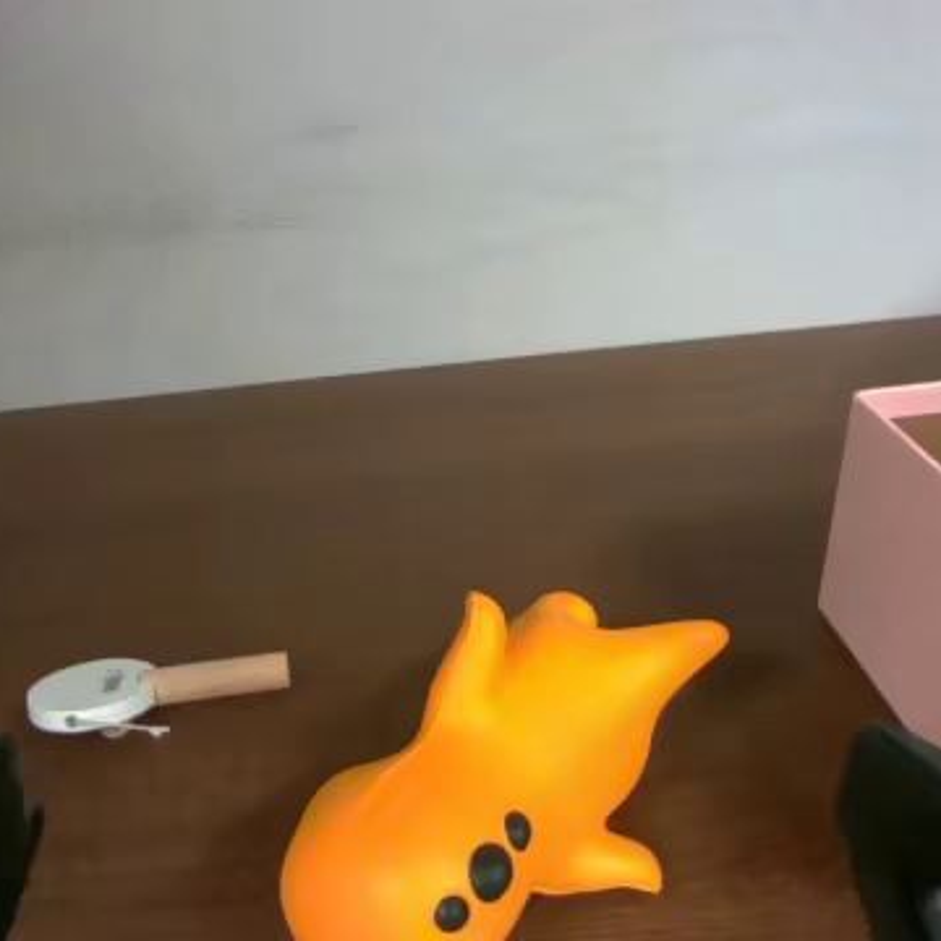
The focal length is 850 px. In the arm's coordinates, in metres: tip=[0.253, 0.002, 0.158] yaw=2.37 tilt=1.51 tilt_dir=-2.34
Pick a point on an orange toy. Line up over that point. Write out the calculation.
Orange toy: at (450, 827)
Going straight down, the gripper lands: below the image
Offset right in the image ≈ -0.007 m
Offset up in the image ≈ 0.075 m
Image right, in the arm's axes = (cos(yaw), sin(yaw)) = (cos(2.37), sin(2.37)) = (-0.717, 0.697)
Image up, in the arm's axes = (-sin(yaw), cos(yaw)) = (-0.697, -0.717)
Move = offset right × image right + offset up × image up = -0.007 × (-0.717, 0.697) + 0.075 × (-0.697, -0.717) = (-0.047, -0.059) m
Goal = tip + move = (0.253, 0.002) + (-0.047, -0.059) = (0.206, -0.057) m
Distance to move = √((-0.047)² + (-0.059)²) = 0.075 m
Lined up before the move (within 0.02 m)? 0.075 ≥ 0.02, so no
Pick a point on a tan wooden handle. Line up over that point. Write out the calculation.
Tan wooden handle: at (247, 675)
Going straight down, the gripper lands: below the image
Offset right in the image ≈ -0.094 m
Offset up in the image ≈ 0.189 m
Image right, in the arm's axes = (cos(yaw), sin(yaw)) = (cos(2.37), sin(2.37)) = (-0.717, 0.697)
Image up, in the arm's axes = (-sin(yaw), cos(yaw)) = (-0.697, -0.717)
Move = offset right × image right + offset up × image up = -0.094 × (-0.717, 0.697) + 0.189 × (-0.697, -0.717) = (-0.064, -0.201) m
Goal = tip + move = (0.253, 0.002) + (-0.064, -0.201) = (0.189, -0.199) m
Distance to move = √((-0.064)² + (-0.201)²) = 0.211 m
Lined up before the move (within 0.02 m)? 0.211 ≥ 0.02, so no
